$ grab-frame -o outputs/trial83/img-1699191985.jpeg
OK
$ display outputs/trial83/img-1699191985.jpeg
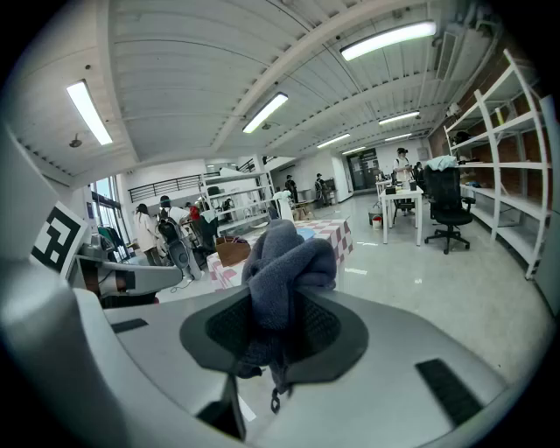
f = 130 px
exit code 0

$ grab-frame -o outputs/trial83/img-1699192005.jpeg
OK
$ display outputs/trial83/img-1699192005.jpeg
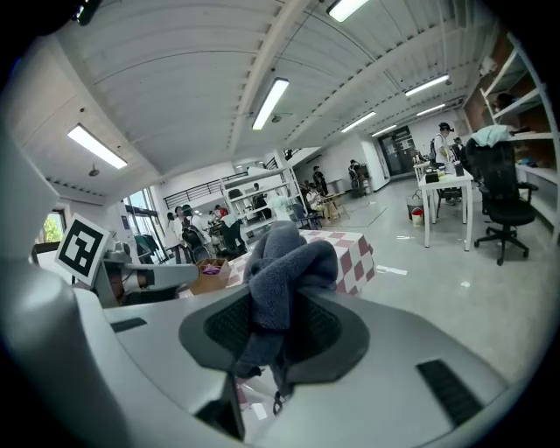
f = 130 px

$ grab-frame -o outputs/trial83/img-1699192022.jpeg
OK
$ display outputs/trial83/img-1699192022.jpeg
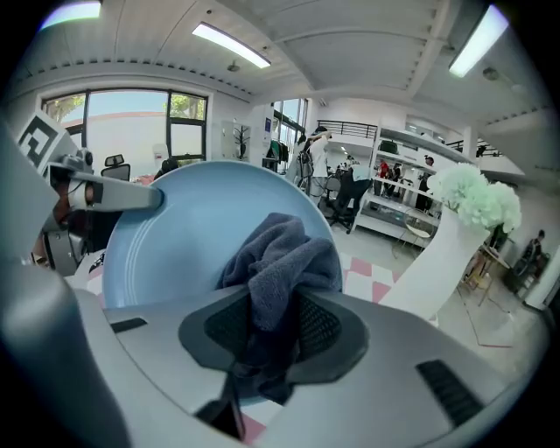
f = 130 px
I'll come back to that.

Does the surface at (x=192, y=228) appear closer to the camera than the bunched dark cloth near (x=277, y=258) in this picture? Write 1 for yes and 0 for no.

0

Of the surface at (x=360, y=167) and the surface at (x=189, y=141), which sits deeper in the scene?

The surface at (x=189, y=141)

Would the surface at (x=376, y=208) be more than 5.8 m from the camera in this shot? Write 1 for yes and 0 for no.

0

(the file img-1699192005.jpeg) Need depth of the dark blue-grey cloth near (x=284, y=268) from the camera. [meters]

0.09 m

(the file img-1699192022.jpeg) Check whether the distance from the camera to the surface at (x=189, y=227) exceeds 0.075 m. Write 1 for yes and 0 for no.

1

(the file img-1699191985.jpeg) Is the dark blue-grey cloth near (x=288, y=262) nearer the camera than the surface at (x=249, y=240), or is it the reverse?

The dark blue-grey cloth near (x=288, y=262)

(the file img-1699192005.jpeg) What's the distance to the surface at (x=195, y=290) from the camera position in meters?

0.50 m

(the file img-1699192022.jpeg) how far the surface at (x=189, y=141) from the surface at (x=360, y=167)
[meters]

3.39 m

